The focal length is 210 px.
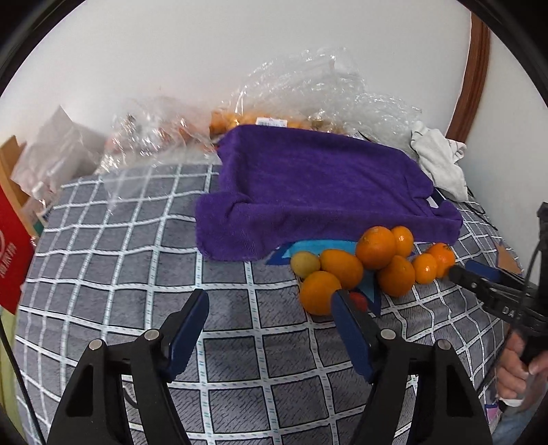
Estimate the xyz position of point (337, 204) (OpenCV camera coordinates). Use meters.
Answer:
(0.082, -0.041, 0.247)

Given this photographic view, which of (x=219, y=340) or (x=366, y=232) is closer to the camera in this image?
(x=219, y=340)

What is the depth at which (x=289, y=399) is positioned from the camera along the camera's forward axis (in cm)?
11.1

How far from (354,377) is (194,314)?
0.407 ft

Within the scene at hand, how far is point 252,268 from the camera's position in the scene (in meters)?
0.181

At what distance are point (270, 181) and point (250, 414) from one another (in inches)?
9.63

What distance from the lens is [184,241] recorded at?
0.616ft

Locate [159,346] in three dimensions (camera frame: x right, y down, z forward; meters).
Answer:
(-0.042, 0.041, 0.063)

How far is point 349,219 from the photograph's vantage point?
0.192 meters

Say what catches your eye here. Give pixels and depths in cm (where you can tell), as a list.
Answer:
- small yellow-green fruit [304, 264]: 17.0 cm
- red paper bag [10, 246]
- purple towel [318, 185]: 26.9 cm

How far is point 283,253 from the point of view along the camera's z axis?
0.637 ft

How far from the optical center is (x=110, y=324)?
124 millimetres

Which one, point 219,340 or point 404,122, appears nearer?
point 219,340

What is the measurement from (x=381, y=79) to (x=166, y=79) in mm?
510

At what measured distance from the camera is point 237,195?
17.9 centimetres

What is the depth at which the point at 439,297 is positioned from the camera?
176mm

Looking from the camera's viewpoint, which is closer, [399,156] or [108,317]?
[108,317]

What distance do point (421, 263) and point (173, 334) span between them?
22.7cm
